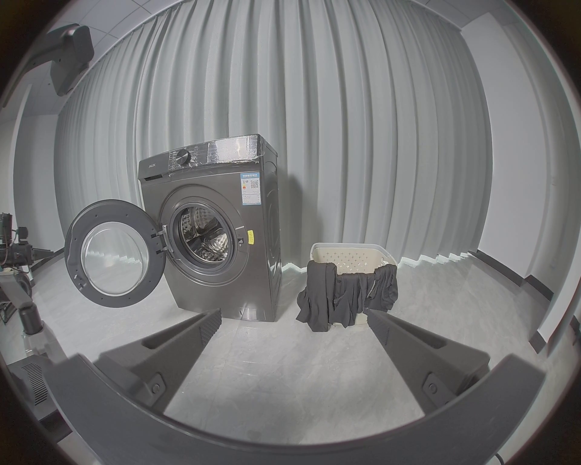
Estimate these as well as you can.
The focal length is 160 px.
Camera-to-spot at (332, 278) range (centimetres)? Number only. 58.7
Camera-to-spot at (275, 334) range (centimetres)? Number only. 67.9
Camera-to-spot at (402, 189) range (centimetres)? Number only. 102.5
Camera-to-spot at (364, 319) range (centimetres)? Number only. 66.6
Camera-to-spot at (161, 282) range (centimetres)? Number only. 100.7
